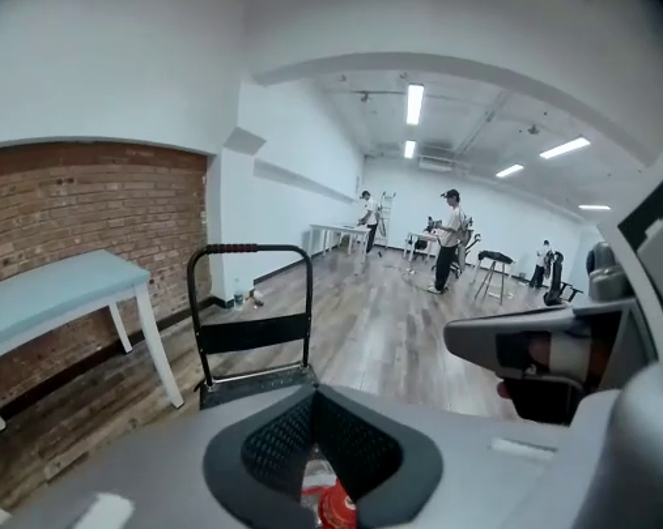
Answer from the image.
Input: delta depth the spot at pixel (326, 278) vs the spot at pixel (205, 239)?
Output: Roughly 4.1 feet.
Input: Camera-to-spot at pixel (485, 222) range?
Output: Roughly 16.2 feet.
Input: The spot at pixel (307, 285) — depth?
Output: Roughly 2.6 feet.
Input: For this image, determine the depth of the spot at pixel (135, 246).
Output: Roughly 3.1 feet.
